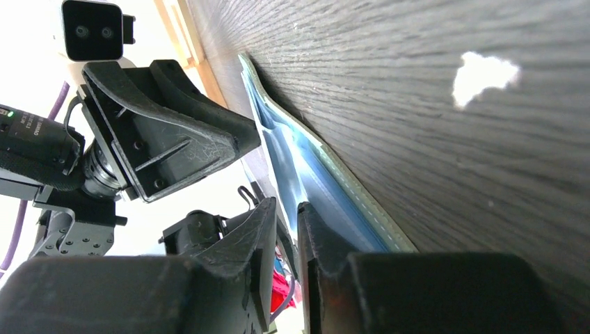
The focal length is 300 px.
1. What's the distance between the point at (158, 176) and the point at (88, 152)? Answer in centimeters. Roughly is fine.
10 cm
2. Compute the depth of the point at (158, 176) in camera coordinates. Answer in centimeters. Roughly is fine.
21 cm
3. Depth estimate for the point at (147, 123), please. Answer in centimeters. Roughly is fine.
20 cm
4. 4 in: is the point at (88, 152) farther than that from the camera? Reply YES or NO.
YES
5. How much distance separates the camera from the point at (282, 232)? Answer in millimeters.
379 mm
